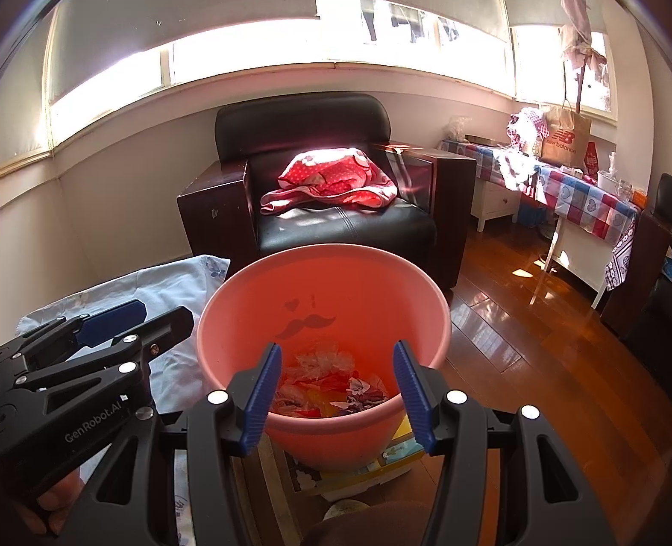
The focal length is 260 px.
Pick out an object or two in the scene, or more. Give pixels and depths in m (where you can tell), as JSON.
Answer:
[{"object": "paper bag", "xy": [564, 138]}, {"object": "trash", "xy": [332, 382], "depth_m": 0.338}, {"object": "wooden floor", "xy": [528, 339], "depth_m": 0.755}, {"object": "red dotted cloth", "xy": [332, 177], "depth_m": 0.913}, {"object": "pink plastic bucket", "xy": [233, 296], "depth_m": 0.268}, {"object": "black armchair", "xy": [302, 125], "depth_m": 1.022}]

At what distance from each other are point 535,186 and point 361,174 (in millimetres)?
890

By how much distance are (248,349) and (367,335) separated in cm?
15.4

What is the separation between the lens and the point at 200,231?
1.996ft

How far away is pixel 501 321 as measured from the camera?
0.848 meters

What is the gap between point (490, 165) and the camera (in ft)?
3.940

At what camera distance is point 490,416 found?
0.220ft

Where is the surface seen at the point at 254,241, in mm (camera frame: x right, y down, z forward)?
(-215, -85, 670)

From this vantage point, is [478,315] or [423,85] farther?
[423,85]

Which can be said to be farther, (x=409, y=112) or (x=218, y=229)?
(x=409, y=112)

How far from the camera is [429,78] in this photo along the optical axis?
1.197 metres

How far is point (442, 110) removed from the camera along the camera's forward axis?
138.2 cm

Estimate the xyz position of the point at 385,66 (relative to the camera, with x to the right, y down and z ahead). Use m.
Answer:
(0.264, -1.125, 1.088)

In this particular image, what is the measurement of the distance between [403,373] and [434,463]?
603 mm

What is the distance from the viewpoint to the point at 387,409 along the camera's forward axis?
141mm

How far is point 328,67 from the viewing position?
3.325ft

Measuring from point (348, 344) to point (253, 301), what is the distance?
0.150 meters

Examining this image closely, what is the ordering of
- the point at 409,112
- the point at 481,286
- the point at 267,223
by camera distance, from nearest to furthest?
the point at 267,223 < the point at 481,286 < the point at 409,112
